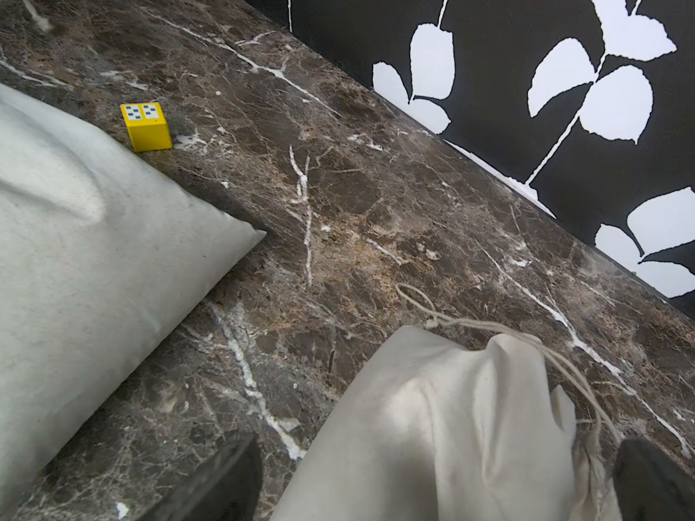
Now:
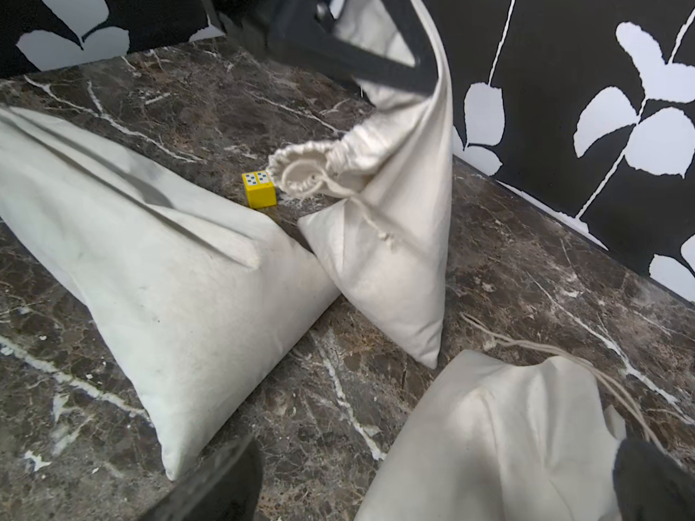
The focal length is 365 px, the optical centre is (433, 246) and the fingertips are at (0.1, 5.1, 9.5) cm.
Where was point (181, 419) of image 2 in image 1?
out of view
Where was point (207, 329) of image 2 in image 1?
[20, 310]
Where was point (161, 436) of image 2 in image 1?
out of view
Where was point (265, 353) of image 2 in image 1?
[132, 334]
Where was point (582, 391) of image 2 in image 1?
[529, 374]
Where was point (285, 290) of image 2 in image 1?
[153, 249]
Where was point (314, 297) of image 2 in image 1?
[204, 256]
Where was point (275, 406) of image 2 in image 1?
[158, 402]
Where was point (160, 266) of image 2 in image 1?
out of view
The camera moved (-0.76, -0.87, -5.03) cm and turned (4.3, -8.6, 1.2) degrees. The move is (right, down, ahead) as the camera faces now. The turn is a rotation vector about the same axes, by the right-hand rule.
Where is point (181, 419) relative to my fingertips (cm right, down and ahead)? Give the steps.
Same point in image 1: out of view, so can't triangulate
Depth ≈ 23.5 cm
Right of the camera ≈ -16.2 cm
Down from the camera ≈ 10.4 cm
Offset = (right, down, depth) - fingertips = (-16.2, 10.4, 23.5) - (0.1, 5.1, 9.5) = (-16.3, 5.3, 14.0) cm
Would closing now pinch that exact spot? no
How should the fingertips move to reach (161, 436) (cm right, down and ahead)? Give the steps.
Same point in image 1: out of view, so can't triangulate
Depth ≈ 23.7 cm
Right of the camera ≈ -17.7 cm
Down from the camera ≈ 11.5 cm
Offset = (right, down, depth) - fingertips = (-17.7, 11.5, 23.7) - (0.1, 5.1, 9.5) = (-17.8, 6.4, 14.2) cm
Would closing now pinch that exact spot? no
